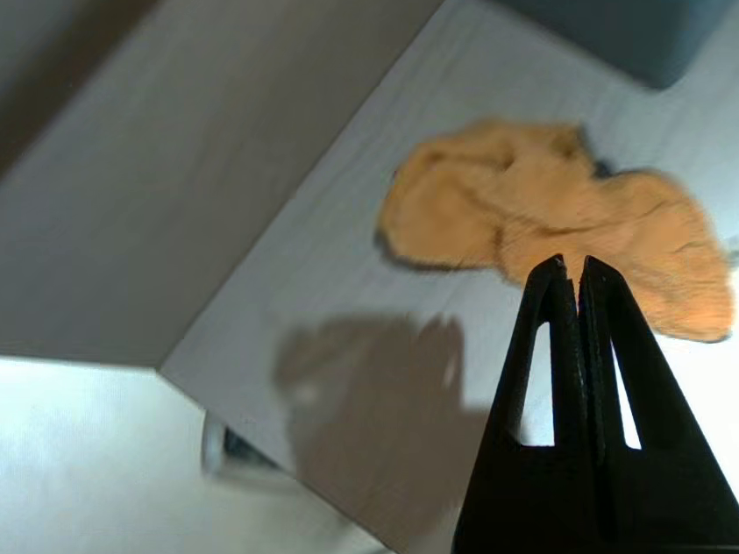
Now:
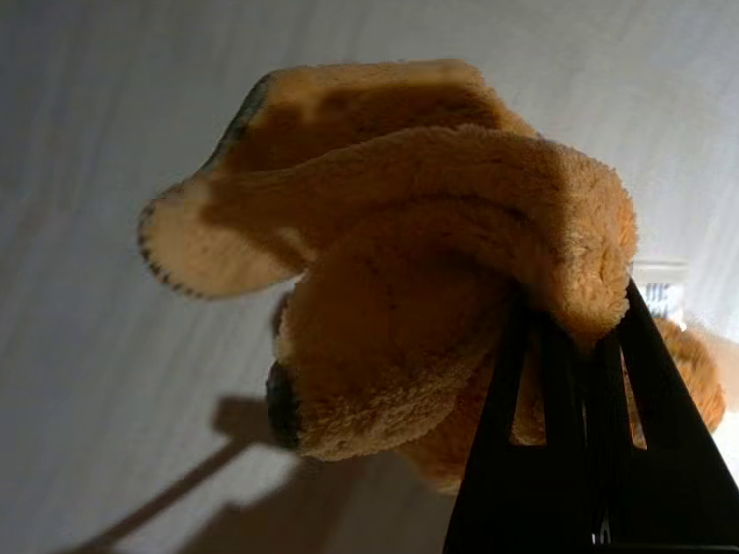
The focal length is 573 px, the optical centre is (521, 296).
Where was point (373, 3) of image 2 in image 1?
[690, 143]
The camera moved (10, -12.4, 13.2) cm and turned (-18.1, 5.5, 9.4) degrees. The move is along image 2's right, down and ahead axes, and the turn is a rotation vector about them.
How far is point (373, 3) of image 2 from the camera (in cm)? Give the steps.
Match in image 1: (690, 143)
Lens distortion: small
Corrected for the turn = (690, 143) rotated by (18.1, -5.5, -9.4) degrees = (606, -96)
Parallax in x = 606 - 373 = 233 px
Pixels from centre = 606 - 521 = 85 px
Depth = (focal length * move right - pixels from centre * move ahead) / parallax = (573 * 10 - 85 * 13.2) / 233 = (5730 - 1122) / 233 = 4608 / 233 = 19.8 cm
